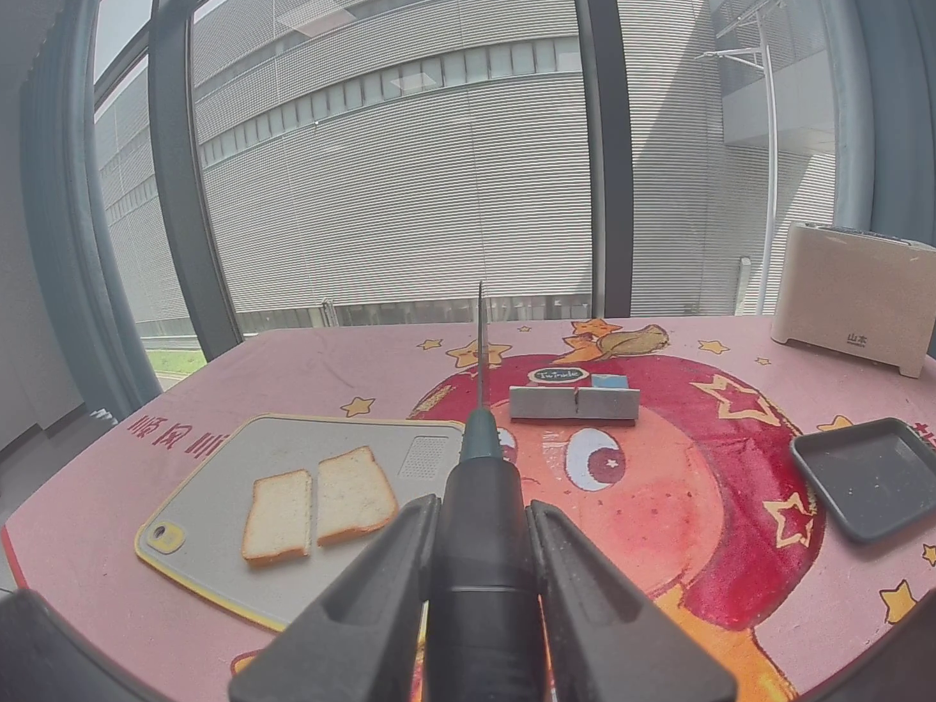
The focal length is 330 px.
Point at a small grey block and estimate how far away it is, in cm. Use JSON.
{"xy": [595, 403], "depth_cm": 27.9}
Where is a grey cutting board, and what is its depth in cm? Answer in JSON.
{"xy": [416, 454], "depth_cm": 26.3}
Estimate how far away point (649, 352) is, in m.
0.39
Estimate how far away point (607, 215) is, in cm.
67.3
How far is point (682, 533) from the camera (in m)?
0.17
